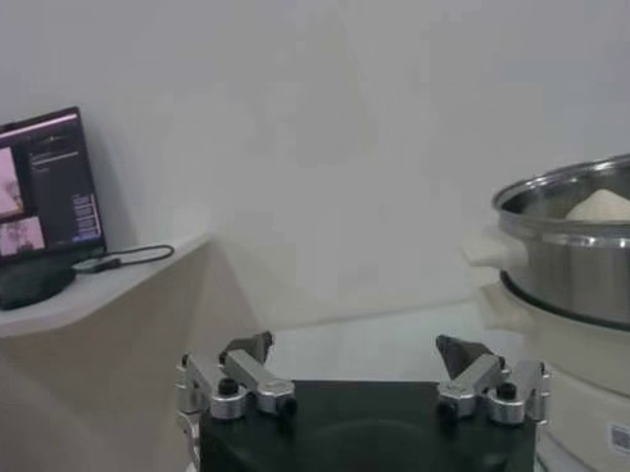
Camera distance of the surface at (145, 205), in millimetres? That's 772mm.
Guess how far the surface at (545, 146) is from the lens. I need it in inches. Close to 24.5in.
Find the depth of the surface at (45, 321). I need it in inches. Its depth is about 17.5in.
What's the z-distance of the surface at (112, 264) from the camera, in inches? That's 23.6in.
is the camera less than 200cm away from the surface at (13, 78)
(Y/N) Y
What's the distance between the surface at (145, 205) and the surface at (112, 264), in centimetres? My estimate is 19.9cm.
